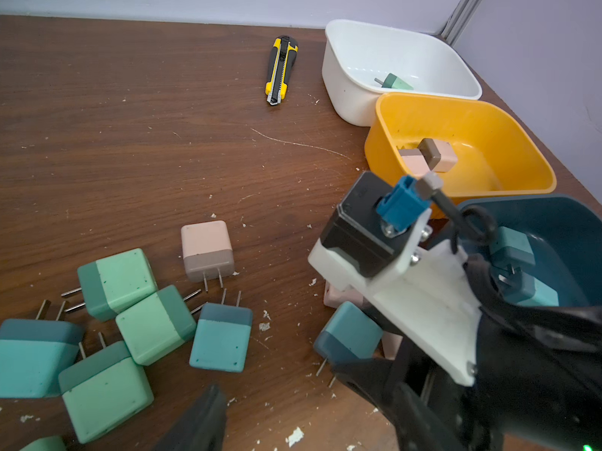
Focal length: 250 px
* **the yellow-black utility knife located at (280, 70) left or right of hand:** left
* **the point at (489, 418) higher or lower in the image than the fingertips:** lower
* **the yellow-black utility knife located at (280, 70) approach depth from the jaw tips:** 16 inches
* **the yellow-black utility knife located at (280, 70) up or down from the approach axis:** up
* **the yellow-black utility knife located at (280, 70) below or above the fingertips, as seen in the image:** above
